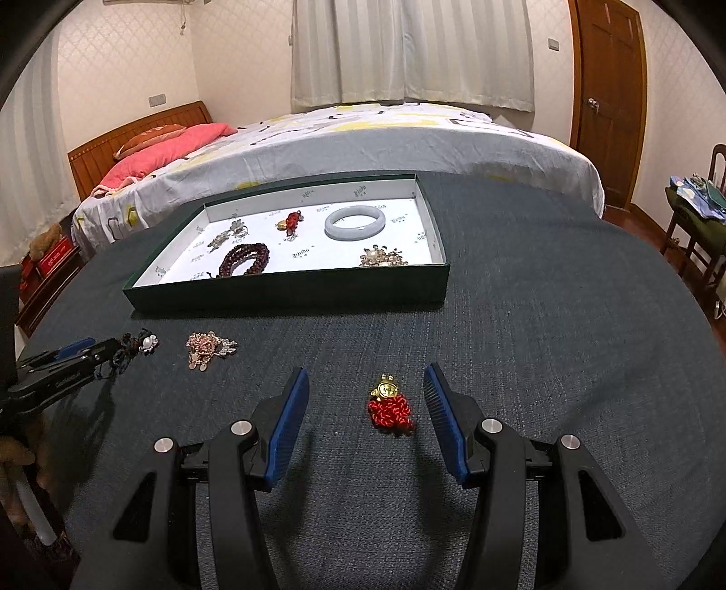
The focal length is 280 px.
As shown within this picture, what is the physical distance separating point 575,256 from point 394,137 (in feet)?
1.360

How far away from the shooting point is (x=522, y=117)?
1.378 metres

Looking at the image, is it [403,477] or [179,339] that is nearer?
[403,477]

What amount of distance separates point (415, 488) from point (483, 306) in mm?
141

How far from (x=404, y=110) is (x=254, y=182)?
937mm

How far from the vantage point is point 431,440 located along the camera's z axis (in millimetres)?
133

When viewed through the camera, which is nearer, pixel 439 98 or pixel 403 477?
pixel 403 477

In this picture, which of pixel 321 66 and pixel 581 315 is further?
pixel 321 66

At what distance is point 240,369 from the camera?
0.178 meters

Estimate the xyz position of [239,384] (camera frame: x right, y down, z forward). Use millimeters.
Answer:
(-86, 54, 170)

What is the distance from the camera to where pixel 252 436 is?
70 mm

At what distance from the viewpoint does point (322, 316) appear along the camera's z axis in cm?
20.9

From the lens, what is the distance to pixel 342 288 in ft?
0.660

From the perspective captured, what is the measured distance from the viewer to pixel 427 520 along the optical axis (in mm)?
101

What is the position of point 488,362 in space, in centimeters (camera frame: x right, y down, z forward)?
(7.8, 3.7, 16.5)

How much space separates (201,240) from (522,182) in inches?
23.65

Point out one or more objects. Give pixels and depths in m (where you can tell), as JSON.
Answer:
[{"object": "pink-gold brooch", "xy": [207, 350], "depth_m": 0.187}, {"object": "dark red bead bracelet", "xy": [244, 255]}, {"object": "white bangle", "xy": [356, 223]}]

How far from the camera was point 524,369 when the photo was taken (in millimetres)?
156
